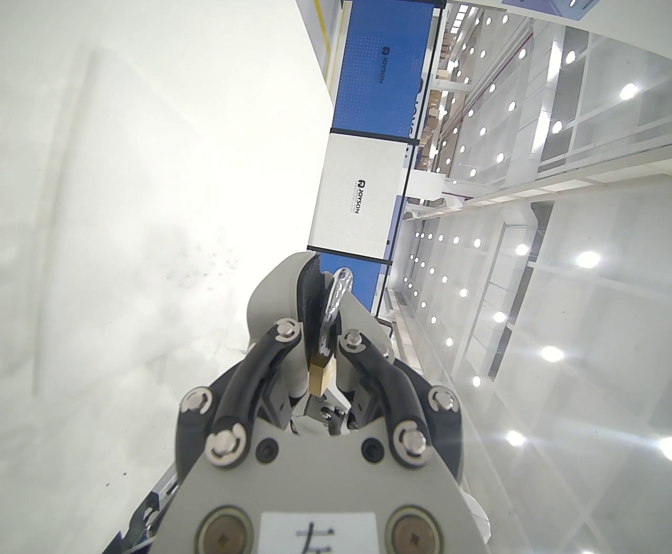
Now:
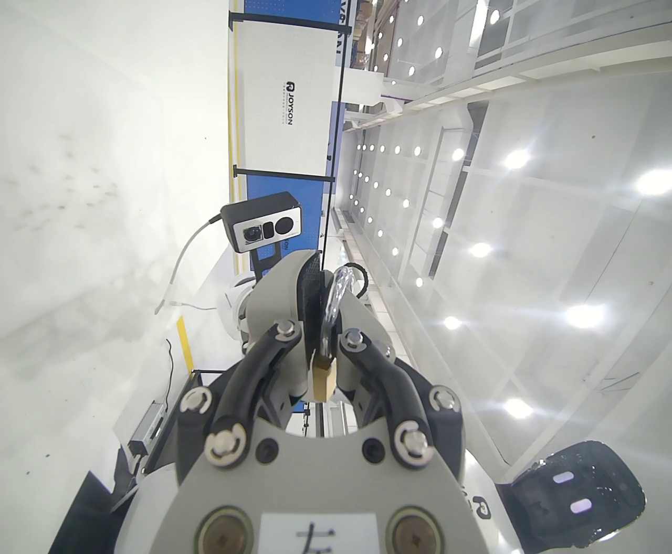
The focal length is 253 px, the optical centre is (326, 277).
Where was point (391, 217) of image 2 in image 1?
[447, 305]
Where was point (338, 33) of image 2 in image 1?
[407, 144]
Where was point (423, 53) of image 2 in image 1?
[485, 158]
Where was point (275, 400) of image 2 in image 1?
on the gripper
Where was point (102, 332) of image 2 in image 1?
[190, 376]
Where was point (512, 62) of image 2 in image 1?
[577, 166]
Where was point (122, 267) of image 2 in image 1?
[219, 324]
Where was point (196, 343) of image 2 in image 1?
hidden
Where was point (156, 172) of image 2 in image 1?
[259, 253]
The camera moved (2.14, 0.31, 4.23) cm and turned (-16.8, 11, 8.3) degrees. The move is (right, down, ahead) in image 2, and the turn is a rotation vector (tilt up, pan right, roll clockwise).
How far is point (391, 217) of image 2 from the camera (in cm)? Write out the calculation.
Same point in image 1: (447, 305)
Lens distortion: small
Corrected for the turn = (447, 305) rotated by (16.8, -11, -8.3) degrees = (391, 217)
Disparity in x = 391 - 391 = 0 px, too small to triangulate
Depth by eye ~ 689.6 cm
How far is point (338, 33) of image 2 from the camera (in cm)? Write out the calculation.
Same point in image 1: (407, 144)
Lens distortion: too large to triangulate
Depth by eye ~ 217.7 cm
